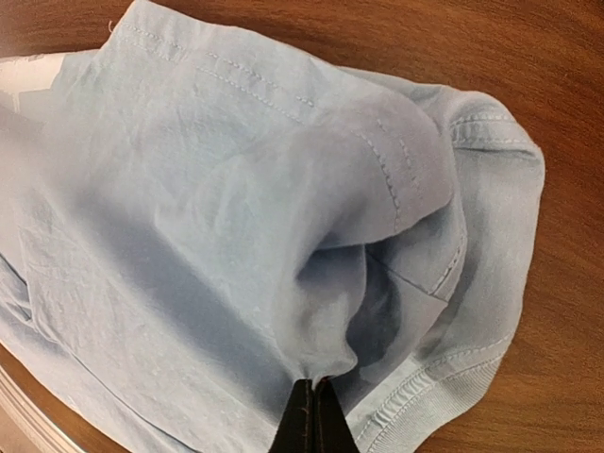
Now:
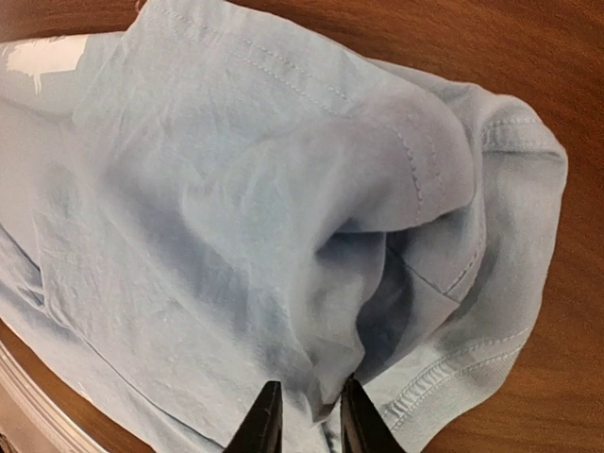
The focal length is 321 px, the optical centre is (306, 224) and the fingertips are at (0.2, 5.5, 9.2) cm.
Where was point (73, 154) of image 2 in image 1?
[43, 177]
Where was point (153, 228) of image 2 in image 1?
[124, 250]
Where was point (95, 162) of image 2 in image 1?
[65, 185]
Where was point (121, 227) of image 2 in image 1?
[91, 250]
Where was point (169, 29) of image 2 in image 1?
[140, 48]
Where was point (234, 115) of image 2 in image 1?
[202, 131]
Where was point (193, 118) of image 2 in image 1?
[163, 136]
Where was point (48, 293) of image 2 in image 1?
[35, 308]
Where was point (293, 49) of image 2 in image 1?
[259, 60]
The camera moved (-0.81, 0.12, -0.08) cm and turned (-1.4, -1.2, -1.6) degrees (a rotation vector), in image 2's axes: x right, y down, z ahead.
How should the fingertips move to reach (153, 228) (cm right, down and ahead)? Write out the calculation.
Match in image 1: (124, 250)
Lens distortion: too large to triangulate
Depth by eye ≈ 12.1 cm
Right of the camera ≈ -6.3 cm
Down from the camera ≈ 0.2 cm
Offset = (right, down, depth) − fingertips = (-6.3, 0.2, 12.1) − (0.2, 5.5, 9.2) = (-6.5, -5.3, 2.9) cm
Between the fingers? no
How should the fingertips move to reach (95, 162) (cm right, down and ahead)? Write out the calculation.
Match in image 1: (65, 185)
Lens distortion: too large to triangulate
Depth by eye ≈ 12.8 cm
Right of the camera ≈ -10.1 cm
Down from the camera ≈ -2.9 cm
Offset = (right, down, depth) − fingertips = (-10.1, -2.9, 12.8) − (0.2, 5.5, 9.2) = (-10.3, -8.4, 3.6) cm
Between the fingers? no
